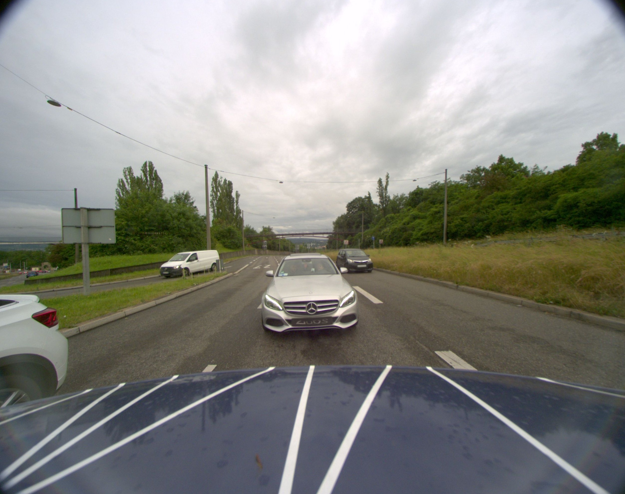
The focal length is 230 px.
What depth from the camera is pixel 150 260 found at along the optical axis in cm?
2171

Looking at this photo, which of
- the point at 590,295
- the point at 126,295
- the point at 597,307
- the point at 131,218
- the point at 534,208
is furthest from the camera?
the point at 131,218

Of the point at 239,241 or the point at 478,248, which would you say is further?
the point at 239,241

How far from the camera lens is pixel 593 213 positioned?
732 inches

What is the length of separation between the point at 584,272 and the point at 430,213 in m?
39.3

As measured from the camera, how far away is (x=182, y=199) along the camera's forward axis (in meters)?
33.9

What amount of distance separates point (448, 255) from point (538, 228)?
1860 centimetres

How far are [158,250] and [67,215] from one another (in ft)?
64.0

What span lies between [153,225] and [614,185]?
45.3 m

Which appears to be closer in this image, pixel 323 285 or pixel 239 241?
pixel 323 285

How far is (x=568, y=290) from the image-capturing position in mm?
5437

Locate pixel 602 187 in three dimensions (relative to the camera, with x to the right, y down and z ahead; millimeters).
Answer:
(24964, -5124, 19663)

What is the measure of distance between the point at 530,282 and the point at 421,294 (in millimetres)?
2778

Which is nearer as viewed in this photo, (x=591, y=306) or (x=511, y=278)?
(x=591, y=306)

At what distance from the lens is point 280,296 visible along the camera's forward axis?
418 centimetres

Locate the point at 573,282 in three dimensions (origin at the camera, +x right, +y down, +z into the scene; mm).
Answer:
(6446, 878, 5582)

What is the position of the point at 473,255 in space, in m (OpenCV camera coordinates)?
(6.95, 0.40, 9.81)

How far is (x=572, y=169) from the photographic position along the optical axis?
23253 millimetres

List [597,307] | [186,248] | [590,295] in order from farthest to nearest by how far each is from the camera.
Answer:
[186,248]
[590,295]
[597,307]

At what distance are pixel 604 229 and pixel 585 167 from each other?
36.0 ft

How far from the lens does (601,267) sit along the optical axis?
532 centimetres

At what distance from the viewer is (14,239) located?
53.1m

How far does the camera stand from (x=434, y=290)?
826 centimetres
